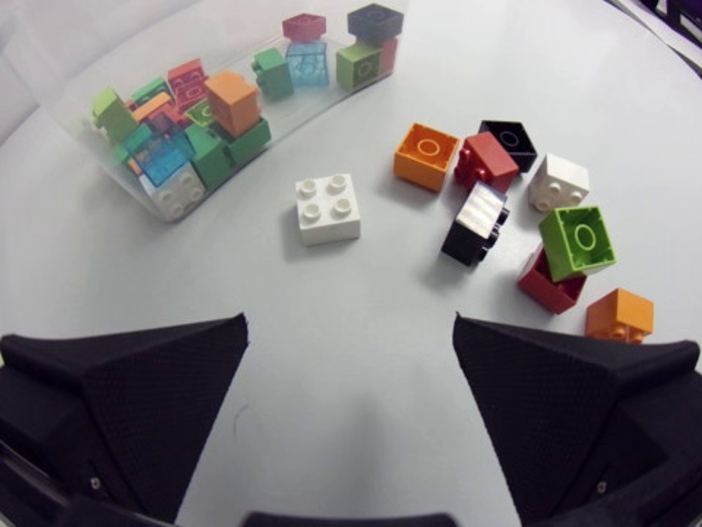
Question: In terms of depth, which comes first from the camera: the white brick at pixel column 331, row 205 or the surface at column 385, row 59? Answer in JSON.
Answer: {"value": "white brick at pixel column 331, row 205"}

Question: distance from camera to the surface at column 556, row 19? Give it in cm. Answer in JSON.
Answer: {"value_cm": 33}

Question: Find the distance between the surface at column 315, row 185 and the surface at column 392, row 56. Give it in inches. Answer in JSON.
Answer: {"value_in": 6}

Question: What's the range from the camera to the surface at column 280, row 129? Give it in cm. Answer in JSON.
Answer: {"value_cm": 21}

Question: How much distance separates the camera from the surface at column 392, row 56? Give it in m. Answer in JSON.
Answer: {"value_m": 0.23}

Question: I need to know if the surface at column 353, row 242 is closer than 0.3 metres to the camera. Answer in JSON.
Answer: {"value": true}

